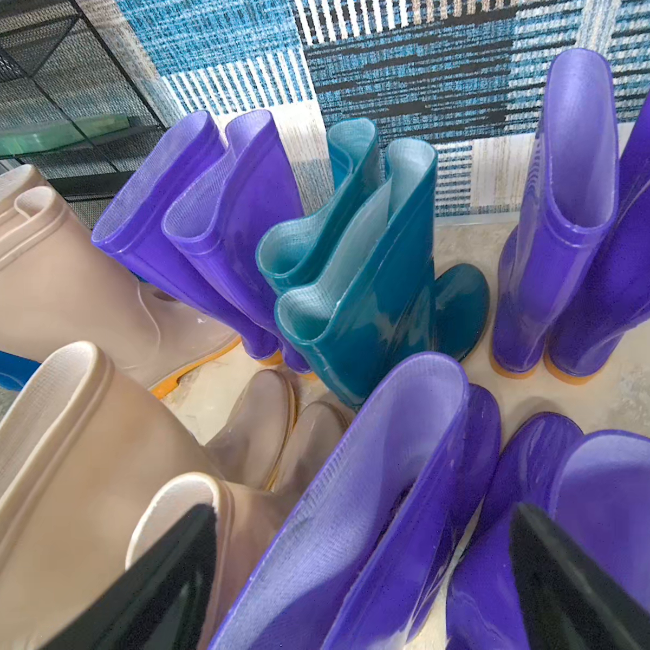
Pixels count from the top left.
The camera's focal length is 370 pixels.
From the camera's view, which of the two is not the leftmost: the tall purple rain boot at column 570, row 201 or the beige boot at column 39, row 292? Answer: The tall purple rain boot.
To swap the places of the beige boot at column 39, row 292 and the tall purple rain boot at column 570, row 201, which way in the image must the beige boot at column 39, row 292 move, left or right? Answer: Right.
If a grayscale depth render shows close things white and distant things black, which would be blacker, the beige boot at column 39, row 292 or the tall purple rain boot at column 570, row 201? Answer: The beige boot.
